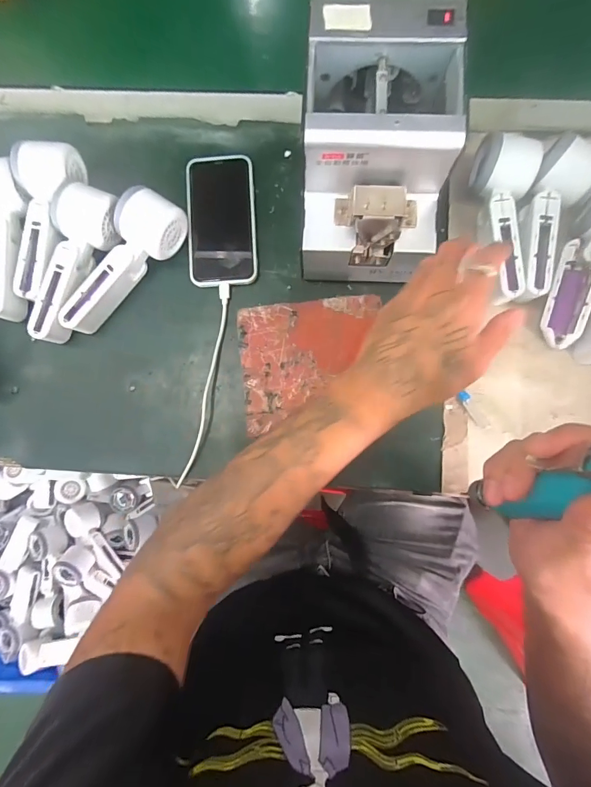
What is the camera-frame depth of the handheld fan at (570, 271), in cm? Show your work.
Edge pixels: (590, 192), (545, 341)
True span across the view ≈ 15.5 cm
Span in the image = √((590 - 545)² + (341 - 192)²) = 156 px
Focal length ≈ 400 px
Depth = focal length × true span / span in the image = 400 × 15.5 / 156 = 39.7 cm
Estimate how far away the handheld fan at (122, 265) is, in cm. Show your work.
Edge pixels: (160, 194), (87, 334)
True span across the view ≈ 16.6 cm
Span in the image = √((160 - 87)² + (334 - 194)²) = 158 px
Depth = focal length × true span / span in the image = 400 × 16.6 / 158 = 42.0 cm
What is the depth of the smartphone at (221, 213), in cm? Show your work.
Edge pixels: (215, 156), (221, 285)
True span across the view ≈ 14.3 cm
Span in the image = √((221 - 215)² + (285 - 156)²) = 129 px
Depth = focal length × true span / span in the image = 400 × 14.3 / 129 = 44.3 cm
